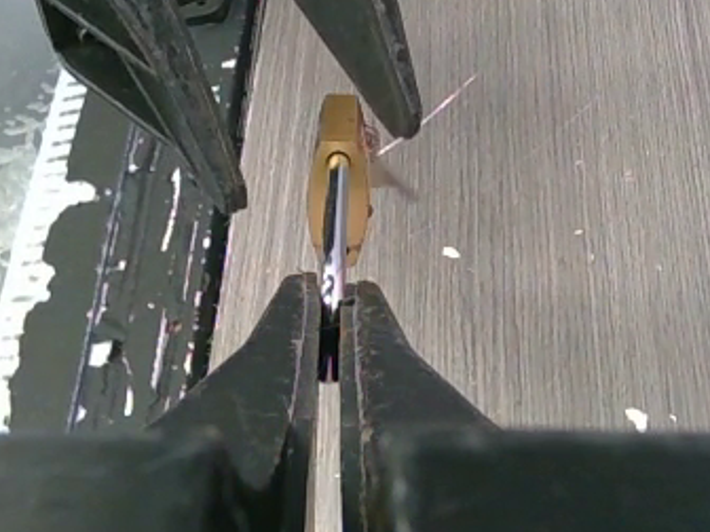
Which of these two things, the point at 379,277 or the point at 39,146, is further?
the point at 39,146

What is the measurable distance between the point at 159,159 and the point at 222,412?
39.2 cm

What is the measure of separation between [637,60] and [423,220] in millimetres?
125

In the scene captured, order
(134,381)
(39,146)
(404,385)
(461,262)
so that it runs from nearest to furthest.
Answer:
(404,385)
(461,262)
(134,381)
(39,146)

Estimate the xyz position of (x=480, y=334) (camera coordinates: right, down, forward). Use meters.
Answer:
(0.053, 0.029, 0.359)

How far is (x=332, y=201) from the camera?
0.156 meters

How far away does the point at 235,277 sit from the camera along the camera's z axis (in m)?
0.413

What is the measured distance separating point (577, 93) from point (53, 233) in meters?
0.291

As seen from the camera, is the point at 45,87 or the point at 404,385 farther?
the point at 45,87

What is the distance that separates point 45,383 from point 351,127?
31.1 cm

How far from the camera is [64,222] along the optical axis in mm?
463

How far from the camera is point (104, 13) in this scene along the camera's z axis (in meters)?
0.213

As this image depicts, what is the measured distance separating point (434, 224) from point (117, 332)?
170mm

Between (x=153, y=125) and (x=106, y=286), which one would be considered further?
(x=106, y=286)

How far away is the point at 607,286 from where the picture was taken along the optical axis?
1.142 ft

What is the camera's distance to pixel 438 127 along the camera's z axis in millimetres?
407

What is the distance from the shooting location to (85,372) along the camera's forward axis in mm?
420

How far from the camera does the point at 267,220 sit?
0.420m

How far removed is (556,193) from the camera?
372 millimetres

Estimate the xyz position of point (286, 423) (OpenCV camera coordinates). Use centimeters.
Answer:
(-0.7, 1.6, 8.7)

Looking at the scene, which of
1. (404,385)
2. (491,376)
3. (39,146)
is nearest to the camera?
(404,385)

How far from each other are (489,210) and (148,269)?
0.179 m

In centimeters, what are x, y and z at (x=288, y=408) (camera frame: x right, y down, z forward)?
(-0.7, 1.5, 9.0)
